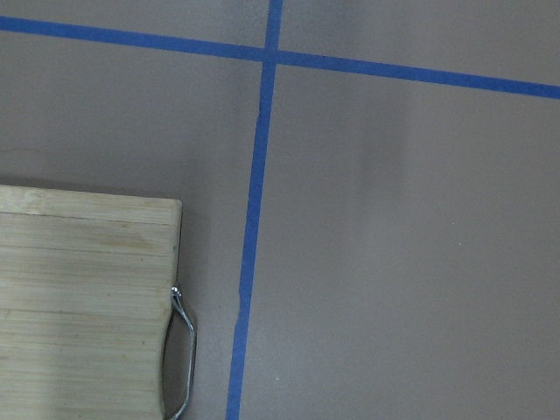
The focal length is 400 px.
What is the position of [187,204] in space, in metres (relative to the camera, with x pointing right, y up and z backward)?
(-0.071, 0.003, -0.306)

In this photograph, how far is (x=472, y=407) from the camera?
32.4 cm

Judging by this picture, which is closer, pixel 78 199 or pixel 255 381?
pixel 78 199

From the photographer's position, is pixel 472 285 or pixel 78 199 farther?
pixel 472 285

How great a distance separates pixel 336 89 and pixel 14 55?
240mm

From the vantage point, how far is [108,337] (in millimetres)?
289

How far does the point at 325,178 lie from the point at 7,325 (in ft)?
0.829

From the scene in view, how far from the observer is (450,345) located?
0.322m

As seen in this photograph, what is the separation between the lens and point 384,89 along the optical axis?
315 mm

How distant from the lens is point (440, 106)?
12.53 inches

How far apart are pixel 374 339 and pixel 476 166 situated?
159mm

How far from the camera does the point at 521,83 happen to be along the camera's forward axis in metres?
0.322

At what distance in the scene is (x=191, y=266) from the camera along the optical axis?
307mm

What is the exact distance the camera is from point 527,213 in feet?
1.065

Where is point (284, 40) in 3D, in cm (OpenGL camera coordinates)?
(0.3, 12.8, -30.9)

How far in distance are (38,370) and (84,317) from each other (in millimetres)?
50

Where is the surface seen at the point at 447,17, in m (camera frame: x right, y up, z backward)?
(0.131, 0.150, -0.317)

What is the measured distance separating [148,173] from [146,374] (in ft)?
0.482

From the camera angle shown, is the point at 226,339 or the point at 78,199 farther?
the point at 226,339

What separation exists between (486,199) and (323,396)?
0.202 meters

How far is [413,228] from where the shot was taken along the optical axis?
0.318 metres
